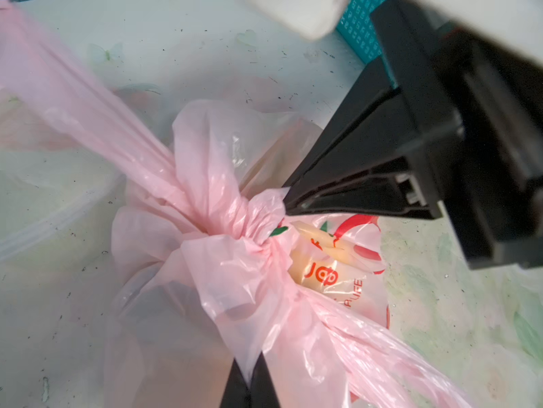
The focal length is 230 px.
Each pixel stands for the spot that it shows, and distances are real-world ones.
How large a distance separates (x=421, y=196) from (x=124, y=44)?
1.257 feet

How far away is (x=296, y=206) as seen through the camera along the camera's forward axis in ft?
0.371

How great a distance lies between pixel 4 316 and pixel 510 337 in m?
0.526

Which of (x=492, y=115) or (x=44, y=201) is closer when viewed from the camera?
(x=492, y=115)

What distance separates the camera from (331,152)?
9.7cm

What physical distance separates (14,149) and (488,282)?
0.566m

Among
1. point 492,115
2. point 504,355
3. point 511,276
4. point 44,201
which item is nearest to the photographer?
point 492,115

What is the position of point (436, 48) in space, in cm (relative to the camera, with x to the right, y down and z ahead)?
(5.1, -4.4, 8.1)

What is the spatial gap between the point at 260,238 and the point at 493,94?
0.090m

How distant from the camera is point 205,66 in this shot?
32.4cm

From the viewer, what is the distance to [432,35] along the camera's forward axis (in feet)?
0.273

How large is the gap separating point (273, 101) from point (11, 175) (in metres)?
0.308

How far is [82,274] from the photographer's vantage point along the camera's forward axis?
0.629 feet

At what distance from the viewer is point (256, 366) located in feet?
0.237

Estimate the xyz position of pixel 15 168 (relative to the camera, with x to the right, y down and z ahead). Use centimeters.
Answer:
(-26.1, -3.5, 20.9)

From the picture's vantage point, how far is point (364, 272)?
16.2cm

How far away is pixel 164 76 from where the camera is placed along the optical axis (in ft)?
0.981

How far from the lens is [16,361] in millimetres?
156

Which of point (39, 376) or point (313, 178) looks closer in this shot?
point (313, 178)

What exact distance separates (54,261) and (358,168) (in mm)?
262

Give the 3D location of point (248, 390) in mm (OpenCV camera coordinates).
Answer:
(-7, 52, 64)

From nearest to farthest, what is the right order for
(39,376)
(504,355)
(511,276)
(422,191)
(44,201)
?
1. (422,191)
2. (39,376)
3. (44,201)
4. (504,355)
5. (511,276)

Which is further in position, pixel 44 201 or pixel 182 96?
pixel 182 96
